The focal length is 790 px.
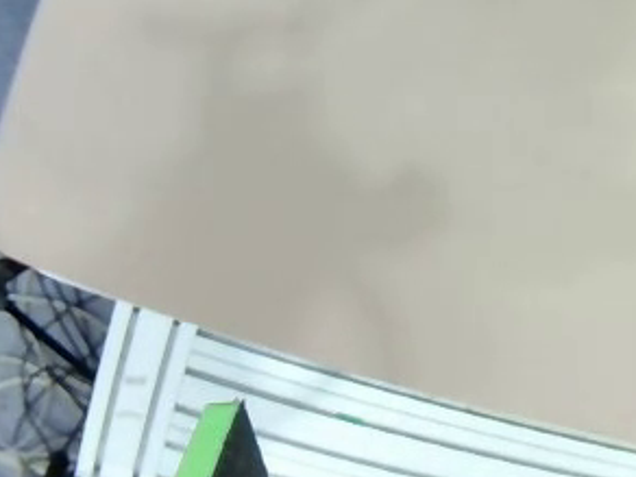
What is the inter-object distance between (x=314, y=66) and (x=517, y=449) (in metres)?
0.36

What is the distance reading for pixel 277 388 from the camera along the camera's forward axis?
57.3cm

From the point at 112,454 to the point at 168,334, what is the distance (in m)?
0.11

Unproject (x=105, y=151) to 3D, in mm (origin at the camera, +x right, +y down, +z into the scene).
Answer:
(-110, -43, 395)

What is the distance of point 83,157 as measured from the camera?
39.6cm

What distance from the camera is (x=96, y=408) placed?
0.57 metres

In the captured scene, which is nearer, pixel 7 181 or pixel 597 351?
pixel 7 181

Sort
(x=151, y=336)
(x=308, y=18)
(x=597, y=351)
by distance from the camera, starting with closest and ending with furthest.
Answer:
(x=308, y=18), (x=597, y=351), (x=151, y=336)

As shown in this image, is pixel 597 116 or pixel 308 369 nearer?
pixel 597 116

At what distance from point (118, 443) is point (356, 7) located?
1.213ft

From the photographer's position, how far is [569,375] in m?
0.43

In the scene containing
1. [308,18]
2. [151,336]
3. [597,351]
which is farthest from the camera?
[151,336]

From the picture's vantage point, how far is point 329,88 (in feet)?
1.29

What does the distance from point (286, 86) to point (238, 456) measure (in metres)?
0.28

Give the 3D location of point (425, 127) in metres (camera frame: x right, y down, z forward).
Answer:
(0.055, -0.057, 0.399)

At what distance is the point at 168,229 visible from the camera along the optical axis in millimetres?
404

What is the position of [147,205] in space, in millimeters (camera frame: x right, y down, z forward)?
(-88, -16, 402)

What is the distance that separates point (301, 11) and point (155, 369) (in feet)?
0.97

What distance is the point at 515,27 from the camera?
0.39 meters

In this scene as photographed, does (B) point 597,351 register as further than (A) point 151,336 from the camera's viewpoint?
No

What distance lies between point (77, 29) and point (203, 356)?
0.27 metres

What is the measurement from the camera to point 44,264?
406 mm

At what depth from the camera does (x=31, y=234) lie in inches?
15.85
